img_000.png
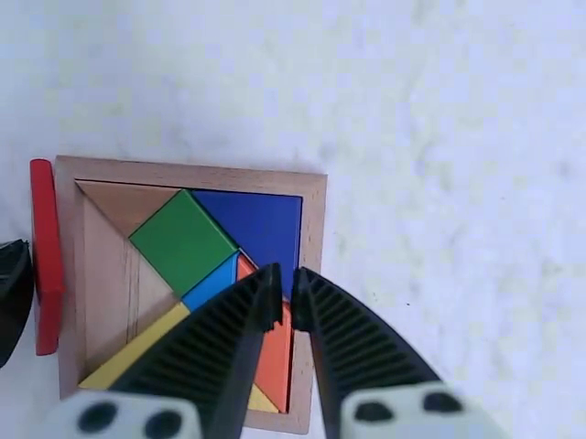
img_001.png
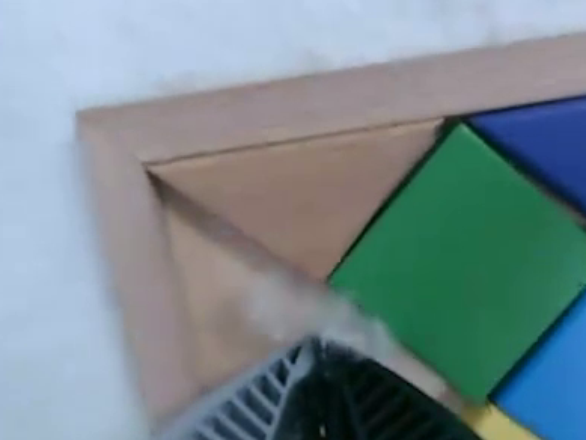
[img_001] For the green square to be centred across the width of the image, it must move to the left.
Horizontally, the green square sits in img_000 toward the left.
